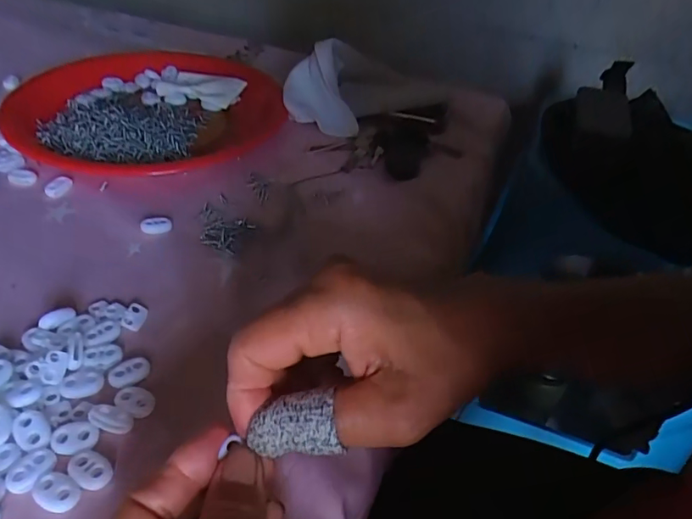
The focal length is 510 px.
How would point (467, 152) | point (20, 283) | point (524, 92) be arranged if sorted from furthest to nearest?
point (524, 92), point (467, 152), point (20, 283)

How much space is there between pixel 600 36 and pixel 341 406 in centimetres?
82.3

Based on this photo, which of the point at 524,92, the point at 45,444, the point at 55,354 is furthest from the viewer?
the point at 524,92

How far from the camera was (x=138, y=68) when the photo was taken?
56.3 centimetres

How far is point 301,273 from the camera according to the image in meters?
0.366

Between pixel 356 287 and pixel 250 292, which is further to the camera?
pixel 250 292

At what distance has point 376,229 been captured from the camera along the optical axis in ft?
1.336

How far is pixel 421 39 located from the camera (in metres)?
1.071

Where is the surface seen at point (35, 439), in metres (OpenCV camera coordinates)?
(-0.155, 0.090, 0.254)

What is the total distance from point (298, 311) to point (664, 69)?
79.2cm

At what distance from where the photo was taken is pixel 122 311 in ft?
1.054

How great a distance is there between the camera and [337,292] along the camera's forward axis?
19.3 cm

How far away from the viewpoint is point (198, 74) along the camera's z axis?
55.2 centimetres

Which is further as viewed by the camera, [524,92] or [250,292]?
[524,92]

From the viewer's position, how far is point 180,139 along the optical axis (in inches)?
18.59

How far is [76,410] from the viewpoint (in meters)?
0.271

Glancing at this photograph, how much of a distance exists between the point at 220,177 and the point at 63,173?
125mm

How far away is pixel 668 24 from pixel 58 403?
34.75 inches

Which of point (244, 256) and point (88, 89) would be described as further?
point (88, 89)

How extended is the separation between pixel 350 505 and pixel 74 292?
224 mm

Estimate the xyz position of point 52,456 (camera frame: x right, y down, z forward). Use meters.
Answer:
(-0.144, 0.097, 0.250)

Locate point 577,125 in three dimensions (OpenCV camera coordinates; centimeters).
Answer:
(23.6, -13.7, 51.7)

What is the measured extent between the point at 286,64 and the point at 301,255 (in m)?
0.464
